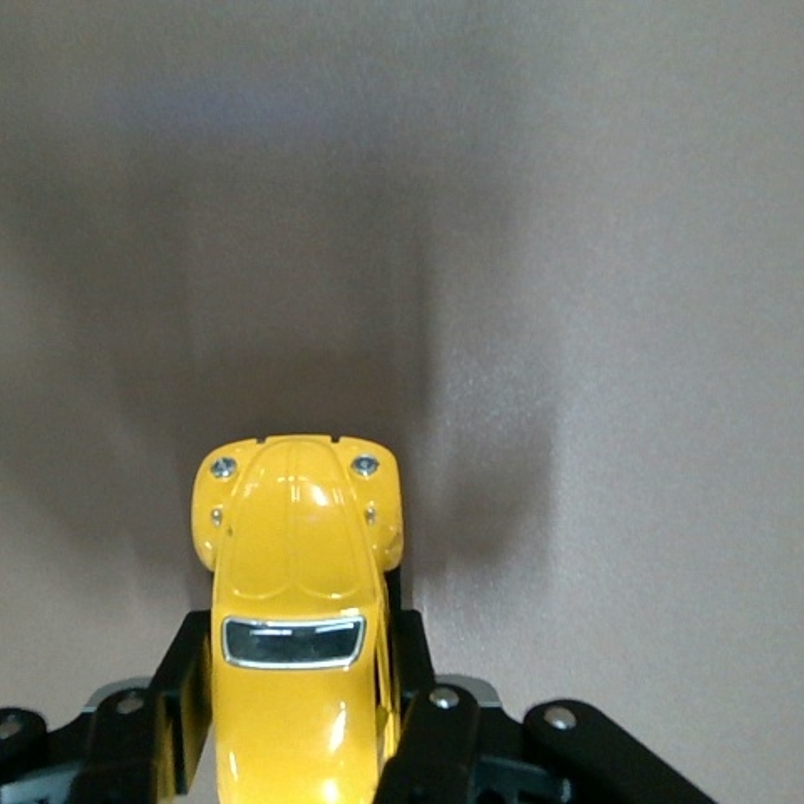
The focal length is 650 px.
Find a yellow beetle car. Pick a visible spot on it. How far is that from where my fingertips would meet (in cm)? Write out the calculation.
Where the fingertips would meet: at (304, 640), depth ≈ 16.4 cm
Yellow beetle car: at (297, 515), depth ≈ 12.6 cm
Forward = object depth − fingertip depth = 12.6 − 16.4 = -3.8 cm
Right of the fingertips ≈ 0.1 cm
Down from the fingertips ≈ -3.8 cm
Distance = √(forward² + right² + down²) = √((-3.8)² + 0.1² + (-3.8)²) = 5.4 cm
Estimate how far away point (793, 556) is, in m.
0.15
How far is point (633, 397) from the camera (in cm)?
14.6
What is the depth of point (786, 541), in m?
0.15
